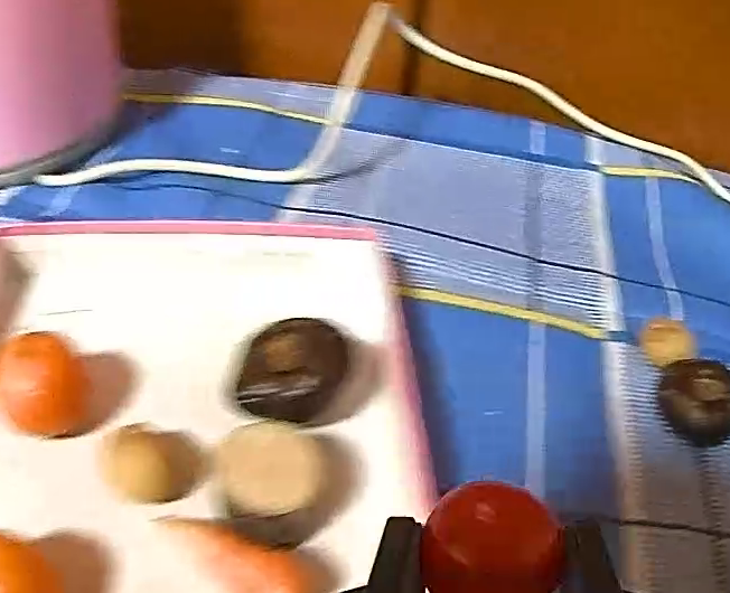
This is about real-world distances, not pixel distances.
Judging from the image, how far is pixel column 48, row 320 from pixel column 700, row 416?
approximately 29.0 cm
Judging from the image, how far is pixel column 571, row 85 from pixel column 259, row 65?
approximately 23.9 cm
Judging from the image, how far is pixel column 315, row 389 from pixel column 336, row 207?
approximately 15.7 cm
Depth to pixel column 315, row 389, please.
approximately 24.2 cm
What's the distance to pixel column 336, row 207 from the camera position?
approximately 37.7 cm
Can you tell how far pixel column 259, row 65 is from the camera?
approximately 51.5 cm
